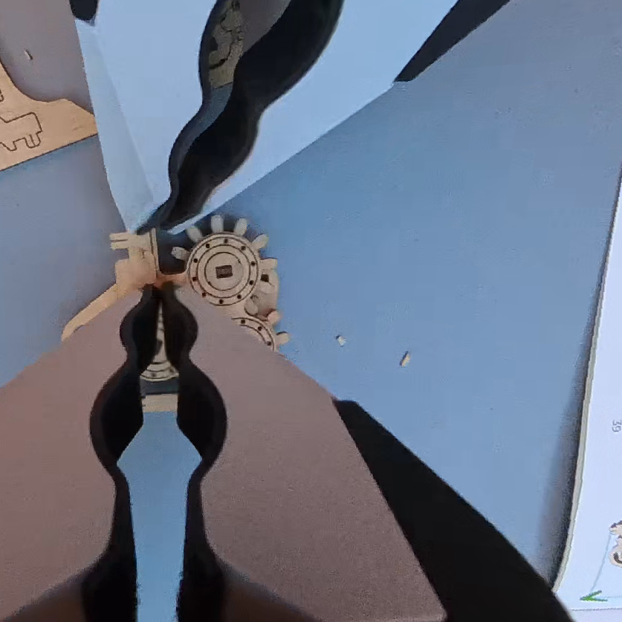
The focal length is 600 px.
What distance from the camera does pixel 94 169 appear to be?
155 mm

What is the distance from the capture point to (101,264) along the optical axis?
0.162 metres

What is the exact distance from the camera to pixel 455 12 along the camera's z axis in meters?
0.114

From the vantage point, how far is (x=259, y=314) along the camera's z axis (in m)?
0.171

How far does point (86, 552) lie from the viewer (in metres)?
0.066

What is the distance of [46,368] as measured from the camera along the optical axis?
0.096 meters

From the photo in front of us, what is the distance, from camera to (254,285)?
16.5 centimetres

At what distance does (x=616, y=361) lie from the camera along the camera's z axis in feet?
0.688
